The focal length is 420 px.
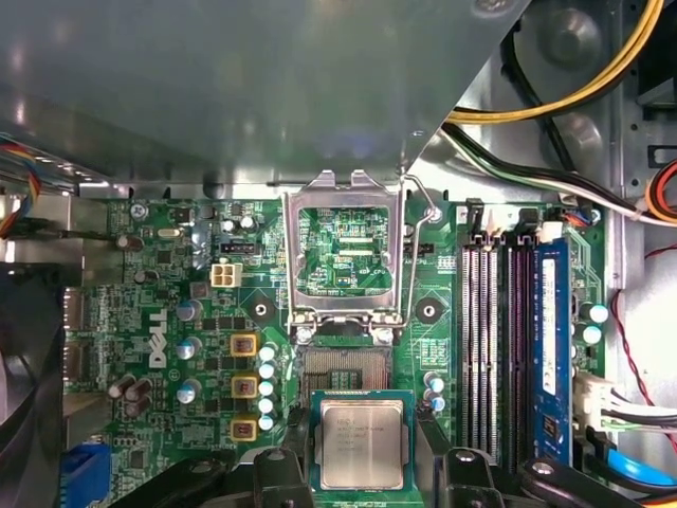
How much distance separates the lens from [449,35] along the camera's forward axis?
0.07 m

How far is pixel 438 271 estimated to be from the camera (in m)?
0.19

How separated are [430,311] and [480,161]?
0.07 meters

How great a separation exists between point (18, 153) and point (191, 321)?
89mm

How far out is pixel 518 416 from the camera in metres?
0.18

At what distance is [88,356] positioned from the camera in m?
0.19

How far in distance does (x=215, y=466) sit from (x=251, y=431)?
0.262 ft

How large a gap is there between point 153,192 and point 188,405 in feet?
0.33

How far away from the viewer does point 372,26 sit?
0.07 meters

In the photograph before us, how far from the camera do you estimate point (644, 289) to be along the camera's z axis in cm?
20.0

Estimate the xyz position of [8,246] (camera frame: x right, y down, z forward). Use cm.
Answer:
(-12.5, -0.5, 15.7)

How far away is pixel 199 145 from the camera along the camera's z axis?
5.38 inches

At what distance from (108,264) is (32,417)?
2.62 inches

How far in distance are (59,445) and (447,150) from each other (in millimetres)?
194

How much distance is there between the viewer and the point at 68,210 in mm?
162

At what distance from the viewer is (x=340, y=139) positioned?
12.9 centimetres

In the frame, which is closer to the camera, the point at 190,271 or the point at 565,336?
the point at 565,336

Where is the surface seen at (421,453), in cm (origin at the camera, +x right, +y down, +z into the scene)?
(2.6, 6.1, 13.1)

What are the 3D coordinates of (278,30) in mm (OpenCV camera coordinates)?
(-10, -39, 70)

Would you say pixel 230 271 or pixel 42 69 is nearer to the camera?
pixel 42 69

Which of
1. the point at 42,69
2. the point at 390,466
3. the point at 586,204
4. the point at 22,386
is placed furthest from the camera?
the point at 586,204

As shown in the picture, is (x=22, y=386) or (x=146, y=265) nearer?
(x=22, y=386)

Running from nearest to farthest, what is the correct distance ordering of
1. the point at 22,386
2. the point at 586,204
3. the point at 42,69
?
the point at 42,69
the point at 22,386
the point at 586,204
